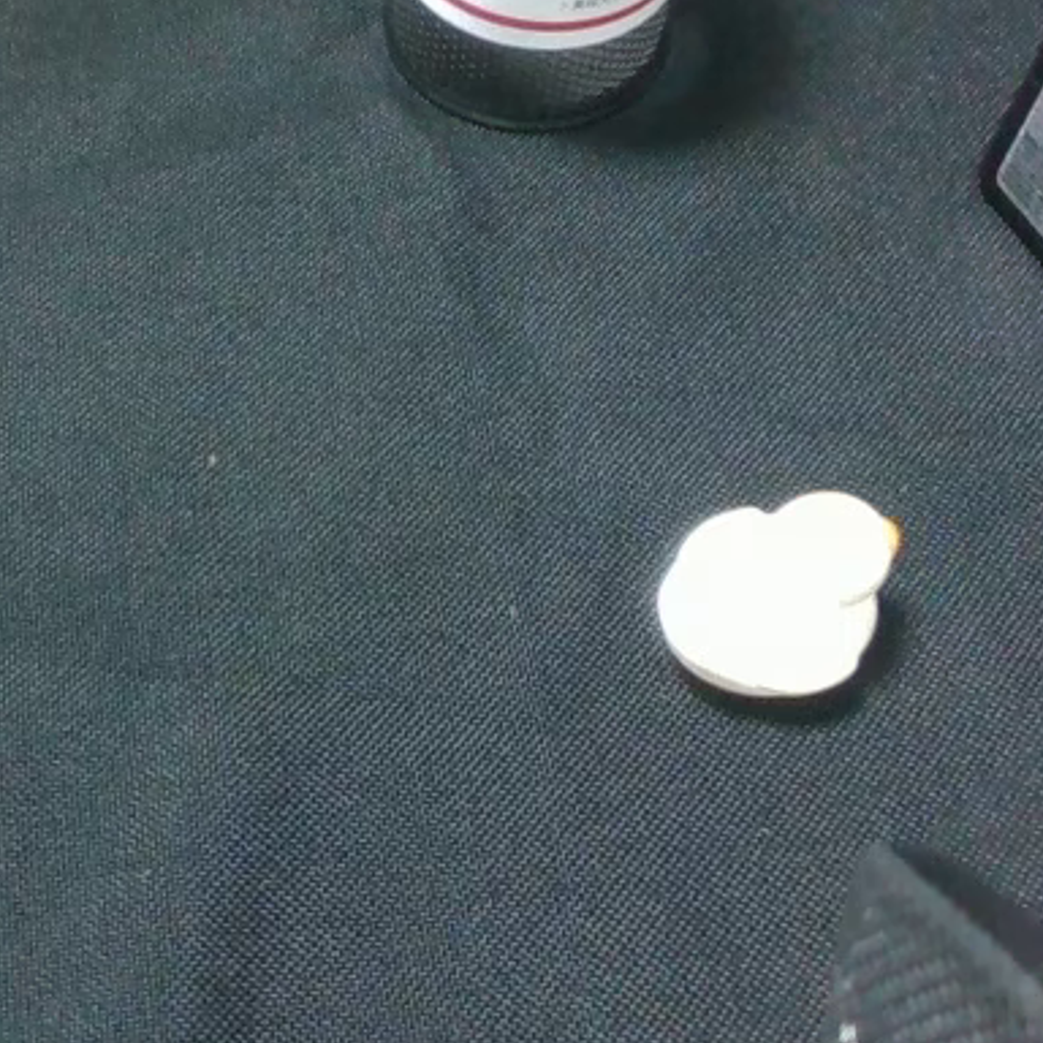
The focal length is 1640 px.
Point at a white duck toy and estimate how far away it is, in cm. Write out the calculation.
Location: (767, 593)
Edges: (678, 559), (876, 619)
Apparent size = √((876 − 678)² + (619 − 559)²) = 207 px
Physical size ≈ 4.3 cm
Distance = focal length × physical size ÷ apparent size = 1640 × 4.3 ÷ 207 = 34.1 cm
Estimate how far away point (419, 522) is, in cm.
39.9
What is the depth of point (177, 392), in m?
0.418
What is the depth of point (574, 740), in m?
0.371
